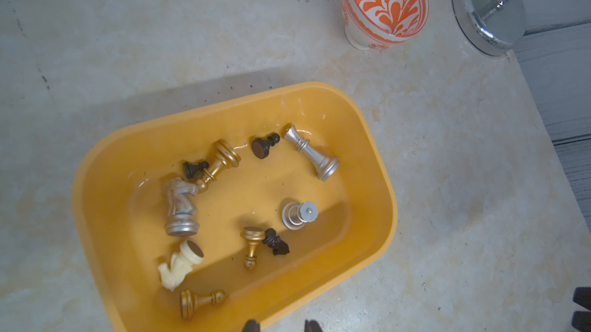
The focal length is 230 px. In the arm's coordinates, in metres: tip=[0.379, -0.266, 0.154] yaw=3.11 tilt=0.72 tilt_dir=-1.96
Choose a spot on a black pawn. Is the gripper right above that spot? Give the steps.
Black pawn: pixel (262, 145)
Spot straight below the gripper: (232, 279)
Error right in the image ≈ 0.024 m
Error up in the image ≈ 0.126 m
Image right, in the arm's axes = (cos(yaw), sin(yaw)) = (cos(3.11), sin(3.11)) = (-1.000, 0.032)
Image up, in the arm's axes = (-sin(yaw), cos(yaw)) = (-0.032, -1.000)
Move = error right × image right + error up × image up = 0.024 × (-1.000, 0.032) + 0.126 × (-0.032, -1.000) = (-0.028, -0.125) m
New position = tip + move = (0.379, -0.266) + (-0.028, -0.125) = (0.351, -0.391) m
Distance to move = √((-0.028)² + (-0.125)²) = 0.128 m
Lined up (within 0.02 m)? 0.128 ≥ 0.02, so no
